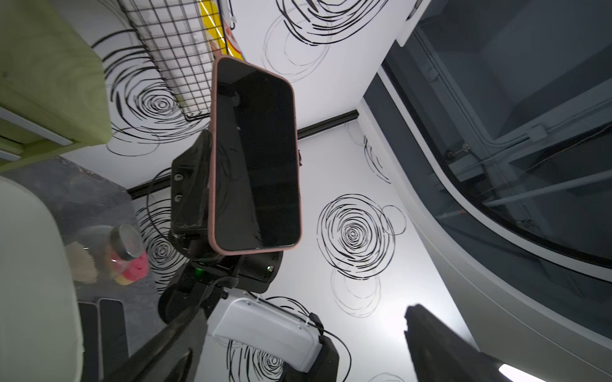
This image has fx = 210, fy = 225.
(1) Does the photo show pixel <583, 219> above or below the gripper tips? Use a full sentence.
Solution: Pixel <583, 219> appears above the gripper tips in the photo.
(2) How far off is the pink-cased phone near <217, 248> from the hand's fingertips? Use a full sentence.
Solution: Measured at the fingertips, my distance to the pink-cased phone near <217, 248> is 0.080 m.
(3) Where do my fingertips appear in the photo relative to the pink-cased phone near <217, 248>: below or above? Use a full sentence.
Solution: In the photo, the fingertips are below the pink-cased phone near <217, 248>.
